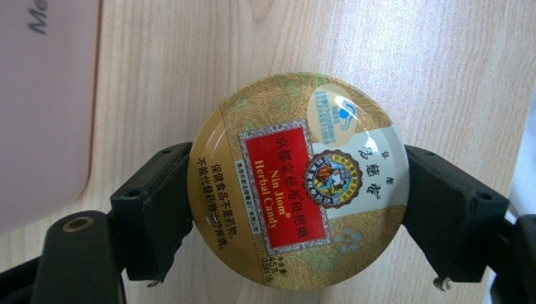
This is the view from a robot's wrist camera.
Looking through the camera, the red label is about 8.3 centimeters away.
The round gold candy tin has a width of 6.9 centimeters.
